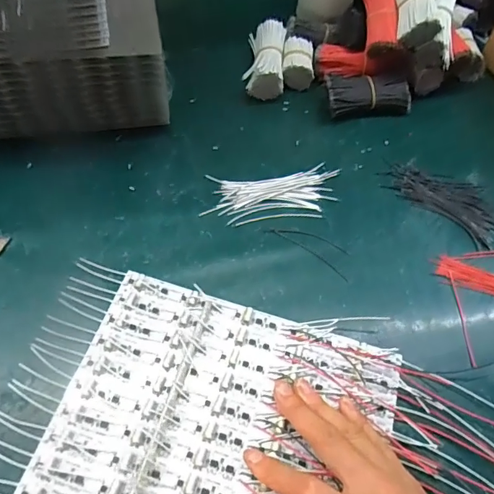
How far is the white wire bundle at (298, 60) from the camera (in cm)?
49.6
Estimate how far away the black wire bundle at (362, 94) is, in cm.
47.3
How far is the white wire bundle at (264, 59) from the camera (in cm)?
49.2
